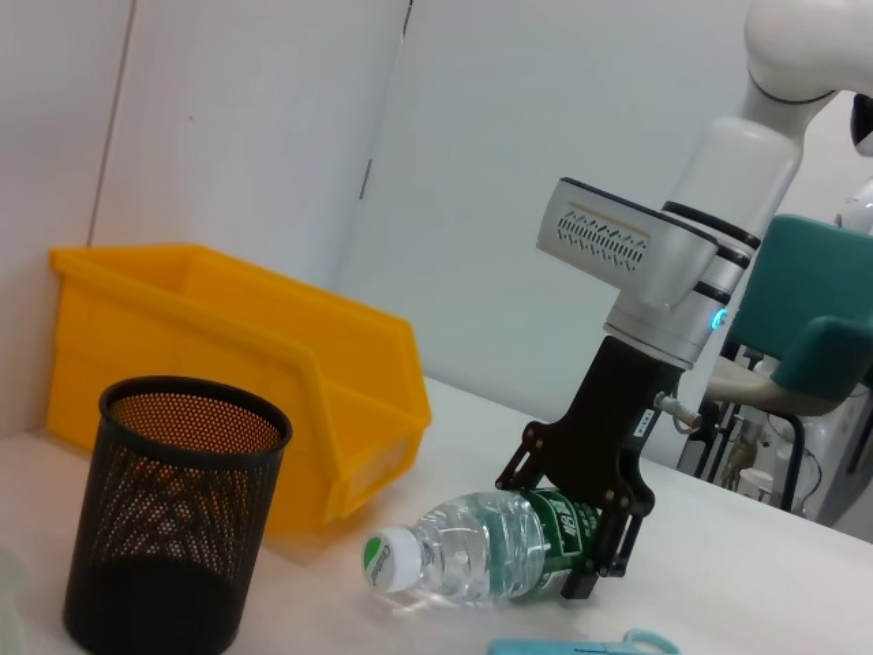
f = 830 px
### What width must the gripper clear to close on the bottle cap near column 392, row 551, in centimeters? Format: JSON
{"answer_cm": 3.2}

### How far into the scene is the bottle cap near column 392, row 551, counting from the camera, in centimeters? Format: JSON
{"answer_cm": 43.5}

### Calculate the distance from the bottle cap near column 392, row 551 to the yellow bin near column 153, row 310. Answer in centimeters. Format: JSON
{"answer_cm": 19.1}

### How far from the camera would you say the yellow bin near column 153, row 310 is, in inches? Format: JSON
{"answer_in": 18.7}

